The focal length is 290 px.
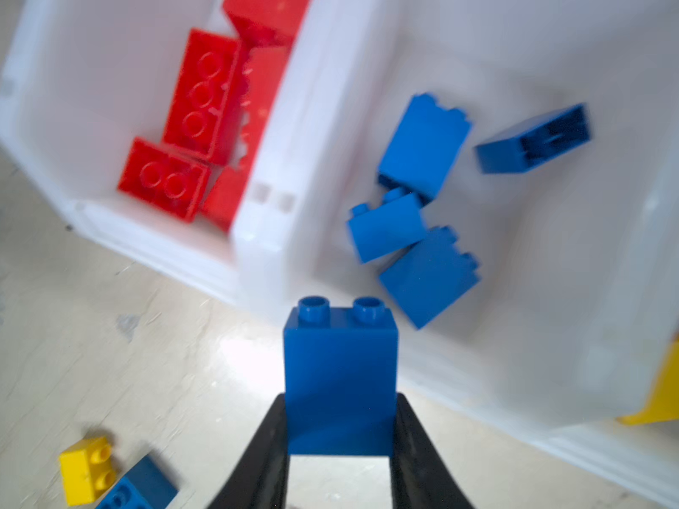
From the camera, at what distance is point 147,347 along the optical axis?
193 mm

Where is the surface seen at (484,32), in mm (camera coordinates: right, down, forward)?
(73, -104, 142)

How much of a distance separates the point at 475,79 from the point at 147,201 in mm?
201

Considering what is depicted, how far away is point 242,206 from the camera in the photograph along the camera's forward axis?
0.335 ft

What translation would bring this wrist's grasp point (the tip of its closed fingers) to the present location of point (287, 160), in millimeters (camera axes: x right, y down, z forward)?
(-17, -80, 5)

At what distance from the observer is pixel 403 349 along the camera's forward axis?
0.129 m

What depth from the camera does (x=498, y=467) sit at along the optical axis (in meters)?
0.170

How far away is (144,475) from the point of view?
0.603ft

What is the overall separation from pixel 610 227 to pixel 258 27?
0.583ft

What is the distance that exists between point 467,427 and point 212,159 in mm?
208

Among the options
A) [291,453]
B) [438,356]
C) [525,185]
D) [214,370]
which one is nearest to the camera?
[291,453]

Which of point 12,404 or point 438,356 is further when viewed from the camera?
point 12,404

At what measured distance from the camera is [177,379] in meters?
0.191

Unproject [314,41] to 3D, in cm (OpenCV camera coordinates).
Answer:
(-0.9, -6.9, 9.8)

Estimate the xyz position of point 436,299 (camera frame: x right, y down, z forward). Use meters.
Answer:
(0.046, 0.020, 0.138)

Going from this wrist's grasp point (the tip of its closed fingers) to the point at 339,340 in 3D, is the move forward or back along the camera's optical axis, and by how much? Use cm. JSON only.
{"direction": "back", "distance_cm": 1.7}

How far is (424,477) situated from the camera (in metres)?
0.062

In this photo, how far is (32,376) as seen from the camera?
20.3 centimetres

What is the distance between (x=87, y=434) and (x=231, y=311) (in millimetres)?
132

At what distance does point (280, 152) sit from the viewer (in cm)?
10.0

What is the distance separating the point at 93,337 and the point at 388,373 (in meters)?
0.219

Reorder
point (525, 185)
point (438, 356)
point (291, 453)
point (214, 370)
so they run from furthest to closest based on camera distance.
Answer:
point (214, 370) → point (525, 185) → point (438, 356) → point (291, 453)

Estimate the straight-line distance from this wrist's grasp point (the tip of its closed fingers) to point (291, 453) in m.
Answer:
0.018

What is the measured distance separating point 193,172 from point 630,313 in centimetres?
19.9

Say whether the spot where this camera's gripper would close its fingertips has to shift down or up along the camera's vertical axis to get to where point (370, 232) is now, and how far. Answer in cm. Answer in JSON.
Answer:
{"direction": "up", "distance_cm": 5.8}

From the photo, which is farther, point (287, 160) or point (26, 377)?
point (26, 377)

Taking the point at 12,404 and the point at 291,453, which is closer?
the point at 291,453
